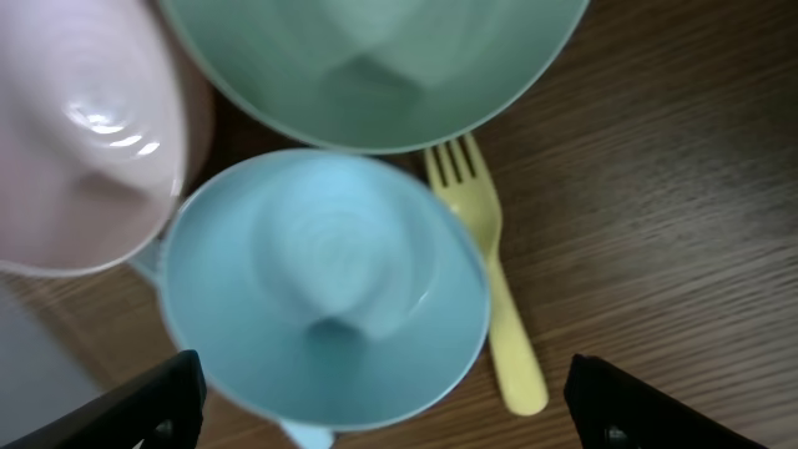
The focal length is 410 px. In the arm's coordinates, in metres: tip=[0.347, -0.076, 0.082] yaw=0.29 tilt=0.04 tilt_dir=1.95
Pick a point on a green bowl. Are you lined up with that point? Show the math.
Green bowl: at (369, 75)
Going straight down, the gripper lands at: (397, 224)
Error right in the picture ≈ -0.012 m
Error up in the picture ≈ 0.062 m
Picture right, in the arm's axes = (cos(yaw), sin(yaw)) = (cos(0.29), sin(0.29)) = (0.958, 0.286)
Picture up, in the arm's axes = (-sin(yaw), cos(yaw)) = (-0.286, 0.958)
Move = error right · picture right + error up · picture up = -0.012 · (0.958, 0.286) + 0.062 · (-0.286, 0.958) = (-0.029, 0.056) m
New position = tip + move = (0.347, -0.076) + (-0.029, 0.056) = (0.318, -0.020) m
Distance to move = √((-0.029)² + 0.056²) = 0.063 m
Lined up (within 0.02 m)? 0.063 ≥ 0.02, so no
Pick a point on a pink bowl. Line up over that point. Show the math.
Pink bowl: at (106, 110)
Going straight down, the gripper lands at: (397, 224)
Error right in the picture ≈ -0.121 m
Error up in the picture ≈ 0.049 m
Picture right, in the arm's axes = (cos(yaw), sin(yaw)) = (cos(0.29), sin(0.29)) = (0.958, 0.286)
Picture up, in the arm's axes = (-sin(yaw), cos(yaw)) = (-0.286, 0.958)
Move = error right · picture right + error up · picture up = -0.121 · (0.958, 0.286) + 0.049 · (-0.286, 0.958) = (-0.130, 0.012) m
New position = tip + move = (0.347, -0.076) + (-0.130, 0.012) = (0.217, -0.064) m
Distance to move = √((-0.130)² + 0.012²) = 0.131 m
Lined up before the move (within 0.02 m)? 0.131 ≥ 0.02, so no
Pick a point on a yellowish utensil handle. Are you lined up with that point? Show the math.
Yellowish utensil handle: at (521, 382)
Going straight down, the gripper lands at: (397, 224)
Error right in the picture ≈ 0.065 m
Error up in the picture ≈ -0.088 m
Picture right, in the arm's axes = (cos(yaw), sin(yaw)) = (cos(0.29), sin(0.29)) = (0.958, 0.286)
Picture up, in the arm's axes = (-sin(yaw), cos(yaw)) = (-0.286, 0.958)
Move = error right · picture right + error up · picture up = 0.065 · (0.958, 0.286) + (-0.088) · (-0.286, 0.958) = (0.087, -0.066) m
New position = tip + move = (0.347, -0.076) + (0.087, -0.066) = (0.434, -0.142) m
Distance to move = √(0.087² + (-0.066)²) = 0.109 m
Lined up (within 0.02 m)? 0.109 ≥ 0.02, so no
